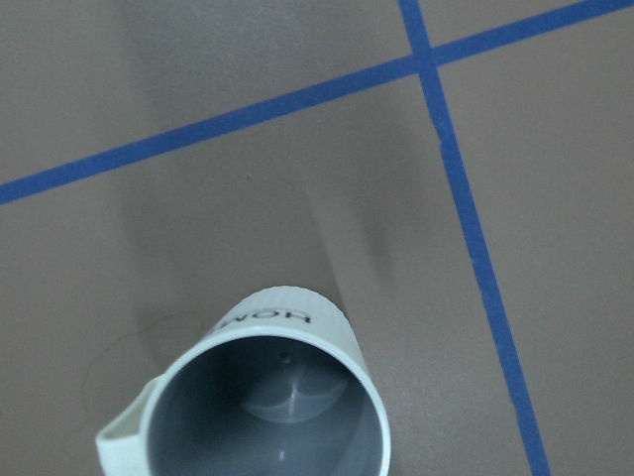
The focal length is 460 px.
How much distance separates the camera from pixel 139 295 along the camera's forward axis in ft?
0.814

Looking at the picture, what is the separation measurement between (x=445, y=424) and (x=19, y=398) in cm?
23.6

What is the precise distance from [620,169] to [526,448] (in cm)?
16.0

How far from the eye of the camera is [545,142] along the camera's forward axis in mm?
242

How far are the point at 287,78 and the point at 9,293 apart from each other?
190 millimetres

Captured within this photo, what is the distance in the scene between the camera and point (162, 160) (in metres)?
0.243

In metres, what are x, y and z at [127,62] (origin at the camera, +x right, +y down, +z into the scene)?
(-0.100, -0.091, 0.240)

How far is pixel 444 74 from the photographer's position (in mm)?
240

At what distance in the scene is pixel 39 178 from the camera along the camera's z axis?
244mm

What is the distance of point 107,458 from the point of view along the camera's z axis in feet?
0.542

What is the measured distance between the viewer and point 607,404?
251 millimetres

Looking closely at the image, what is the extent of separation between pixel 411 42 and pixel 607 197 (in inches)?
5.23

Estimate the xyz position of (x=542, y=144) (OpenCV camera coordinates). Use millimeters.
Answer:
(118, -49, 242)

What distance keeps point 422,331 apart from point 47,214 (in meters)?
0.212

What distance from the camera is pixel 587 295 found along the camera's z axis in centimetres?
24.7

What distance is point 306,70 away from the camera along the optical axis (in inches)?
9.44

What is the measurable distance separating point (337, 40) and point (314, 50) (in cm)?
1.3

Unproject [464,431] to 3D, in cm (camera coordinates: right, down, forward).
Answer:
(8.0, 10.8, 25.2)
